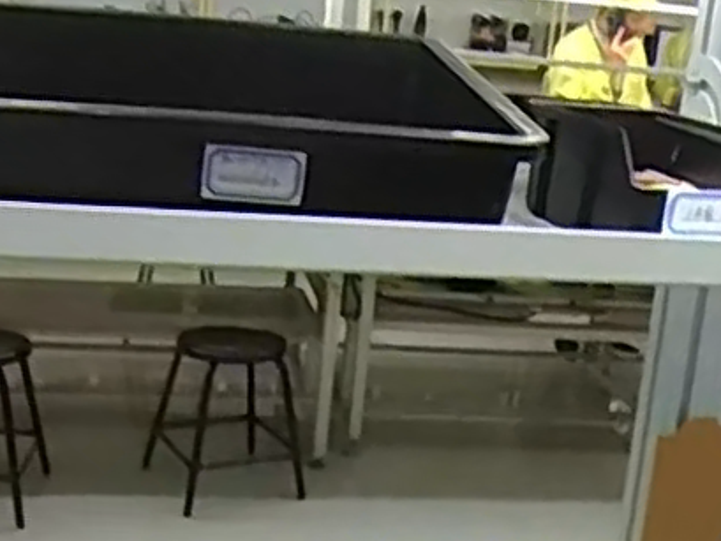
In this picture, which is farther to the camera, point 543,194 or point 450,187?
point 543,194

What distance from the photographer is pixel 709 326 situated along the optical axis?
0.862 m

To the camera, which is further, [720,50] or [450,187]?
[720,50]

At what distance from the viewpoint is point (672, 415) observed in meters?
0.883

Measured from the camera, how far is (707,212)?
2.171 feet

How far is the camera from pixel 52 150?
0.611 m

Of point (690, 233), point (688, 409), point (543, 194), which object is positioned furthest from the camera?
point (688, 409)

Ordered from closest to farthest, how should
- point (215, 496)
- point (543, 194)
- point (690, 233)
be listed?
1. point (690, 233)
2. point (543, 194)
3. point (215, 496)

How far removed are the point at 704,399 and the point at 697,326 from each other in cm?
6.2

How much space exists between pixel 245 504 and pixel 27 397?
601 millimetres

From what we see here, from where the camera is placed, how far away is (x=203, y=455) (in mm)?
2747

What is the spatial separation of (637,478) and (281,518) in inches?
77.55

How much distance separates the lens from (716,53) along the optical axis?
2.689 feet

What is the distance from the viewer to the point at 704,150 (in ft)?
2.533

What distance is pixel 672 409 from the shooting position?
882 millimetres

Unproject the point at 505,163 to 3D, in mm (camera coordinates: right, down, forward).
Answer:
(79, -58, 608)

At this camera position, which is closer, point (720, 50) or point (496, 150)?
point (496, 150)

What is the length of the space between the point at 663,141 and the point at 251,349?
6.865ft

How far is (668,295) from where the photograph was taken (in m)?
0.862

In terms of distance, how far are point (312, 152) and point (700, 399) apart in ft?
1.462

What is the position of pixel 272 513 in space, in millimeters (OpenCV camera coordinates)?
(-221, 609, 2802)

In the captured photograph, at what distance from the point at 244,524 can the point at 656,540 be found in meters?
1.956

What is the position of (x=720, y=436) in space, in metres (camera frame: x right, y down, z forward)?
(0.285, 0.131, 0.888)
